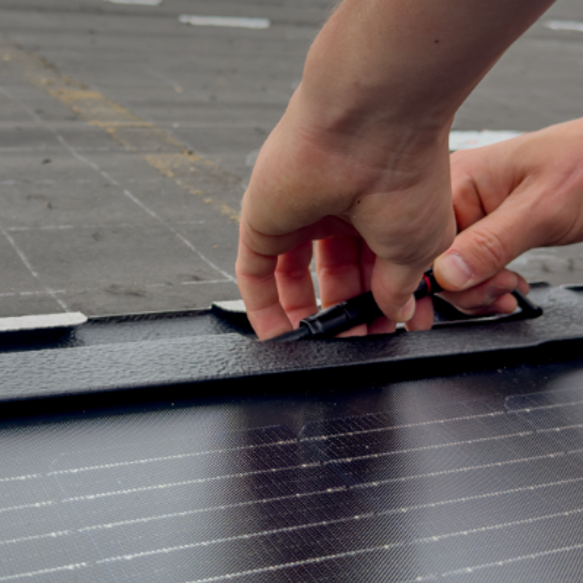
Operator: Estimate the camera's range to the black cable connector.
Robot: 59cm.
